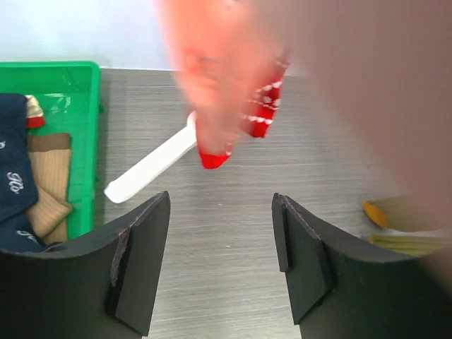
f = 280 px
**Question:** Determine whether the tan sock at 49,151 is within 50 centimeters of the end-effector fingertips. Return JSON.
**Answer:** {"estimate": true}

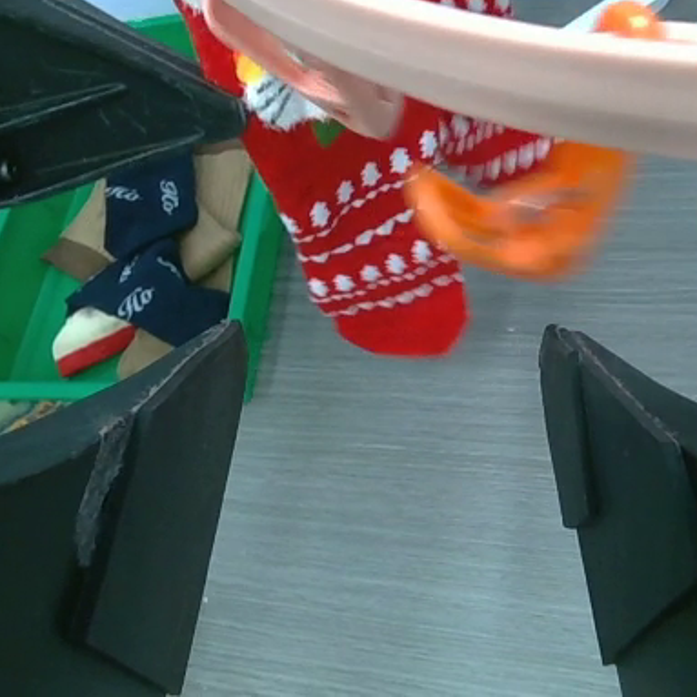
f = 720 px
**Question:** Determine whether the red sock at 357,233 is within 30 centimeters of the end-effector fingertips. Return JSON.
**Answer:** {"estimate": true}

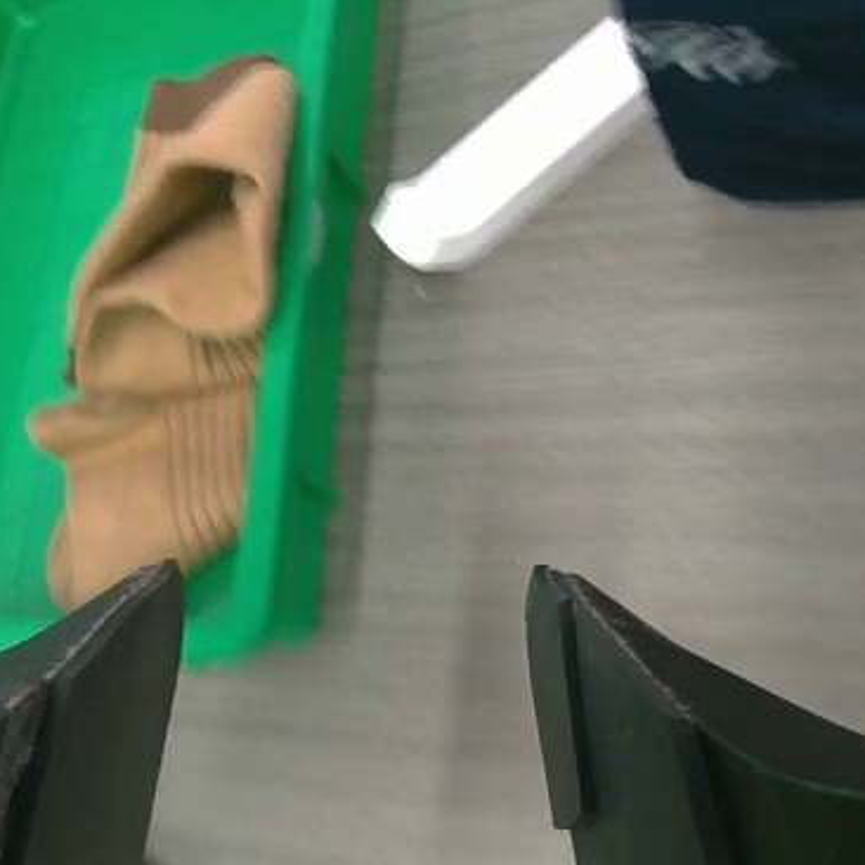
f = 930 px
**Question:** Determine whether the tan sock at 171,301 is within 9 centimeters of the end-effector fingertips. Return JSON.
**Answer:** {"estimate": false}

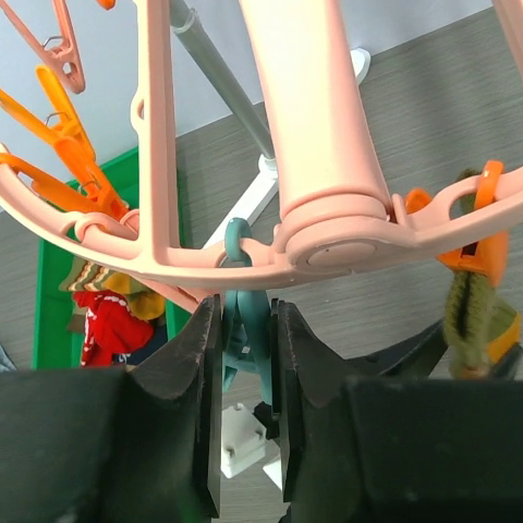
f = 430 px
**Question:** Determine whether the teal clip at 246,307 is within 5 centimeters of the end-effector fingertips. Return JSON.
**Answer:** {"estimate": true}

